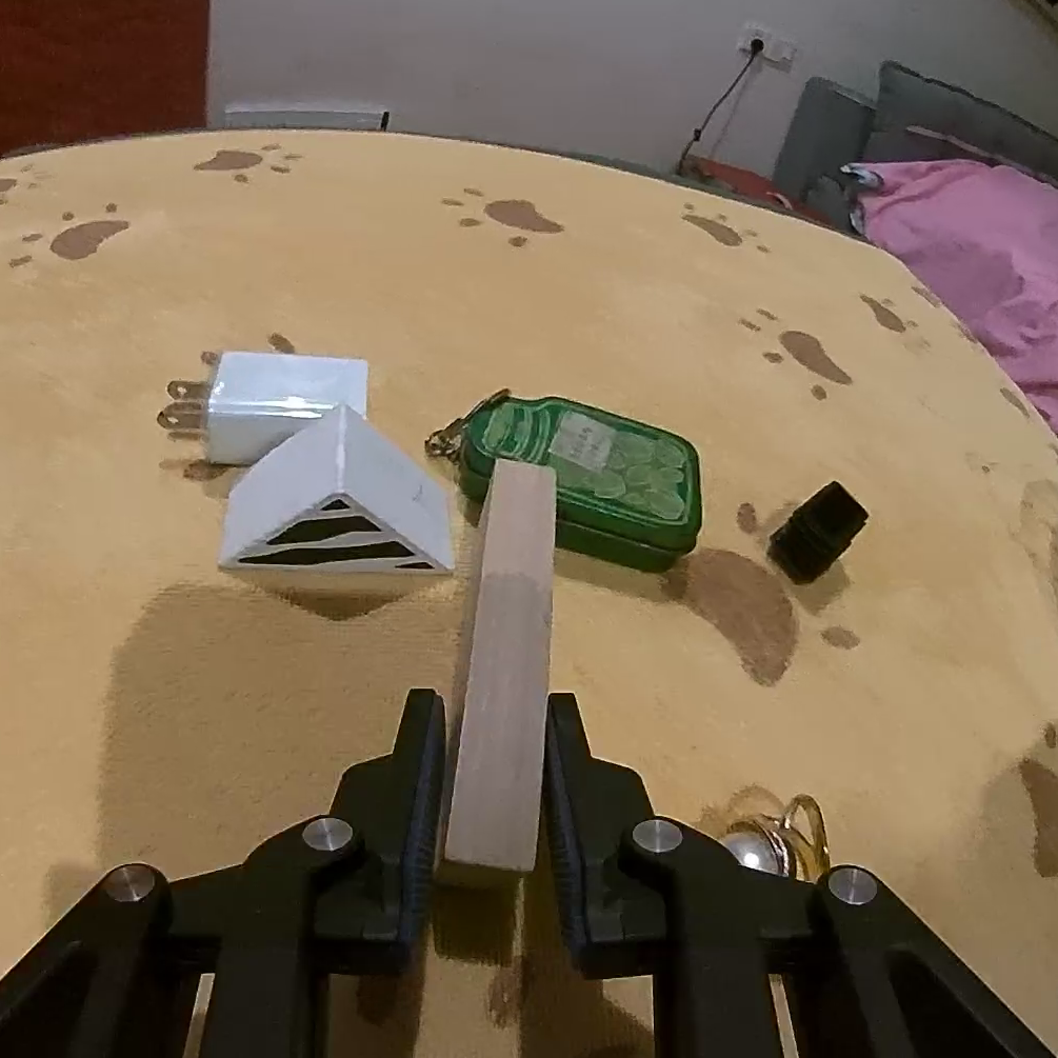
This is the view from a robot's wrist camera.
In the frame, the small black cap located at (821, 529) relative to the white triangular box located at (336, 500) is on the right.
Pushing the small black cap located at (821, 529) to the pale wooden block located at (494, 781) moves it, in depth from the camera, closer
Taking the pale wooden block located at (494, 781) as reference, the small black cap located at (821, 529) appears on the right side in the photo.
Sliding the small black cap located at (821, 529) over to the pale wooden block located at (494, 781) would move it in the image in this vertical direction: down.
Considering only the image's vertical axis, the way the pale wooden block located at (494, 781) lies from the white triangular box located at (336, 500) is down.
